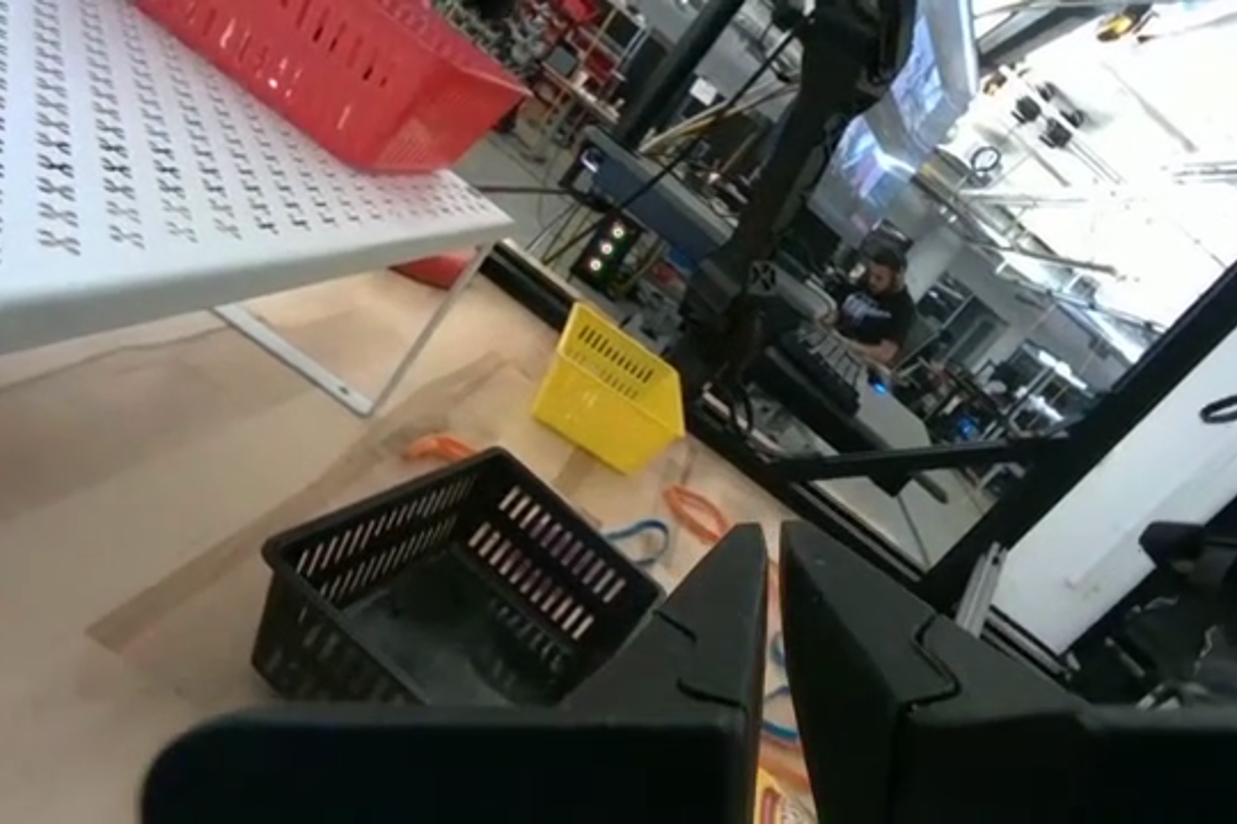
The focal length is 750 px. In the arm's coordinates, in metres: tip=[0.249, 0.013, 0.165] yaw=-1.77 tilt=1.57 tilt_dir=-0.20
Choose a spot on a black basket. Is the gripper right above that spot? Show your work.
Black basket: at (459, 582)
Going straight down, the gripper lands: below the picture
Offset right in the picture ≈ -0.018 m
Offset up in the picture ≈ 0.206 m
Picture right, in the arm's axes = (cos(yaw), sin(yaw)) = (cos(-1.77), sin(-1.77)) = (-0.198, -0.980)
Picture up, in the arm's axes = (-sin(yaw), cos(yaw)) = (0.980, -0.198)
Move = offset right × picture right + offset up × picture up = -0.018 × (-0.198, -0.980) + 0.206 × (0.980, -0.198) = (0.205, -0.023) m
Target = tip + move = (0.249, 0.013) + (0.205, -0.023) = (0.454, -0.010) m
Distance to move = √(0.205² + (-0.023)²) = 0.206 m
Lined up (within 0.02 m)? 0.206 ≥ 0.02, so no
